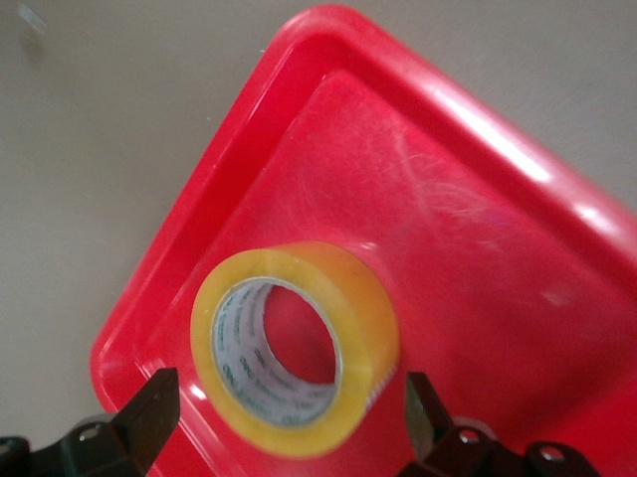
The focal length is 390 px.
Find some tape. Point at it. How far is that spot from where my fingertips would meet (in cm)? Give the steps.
Where the fingertips would meet: at (295, 380), depth ≈ 16.4 cm
Tape: at (291, 416), depth ≈ 21.7 cm
Ahead = object depth - fingertip depth = 21.7 - 16.4 = 5.3 cm
Right of the fingertips ≈ -0.6 cm
Down from the fingertips ≈ 4.0 cm
Distance = √(ahead² + right² + down²) = √(5.3² + (-0.6)² + 4.0²) = 6.7 cm
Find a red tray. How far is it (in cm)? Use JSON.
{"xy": [348, 146], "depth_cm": 22.5}
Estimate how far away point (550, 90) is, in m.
0.18
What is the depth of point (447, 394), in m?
0.21
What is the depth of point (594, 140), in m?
0.17
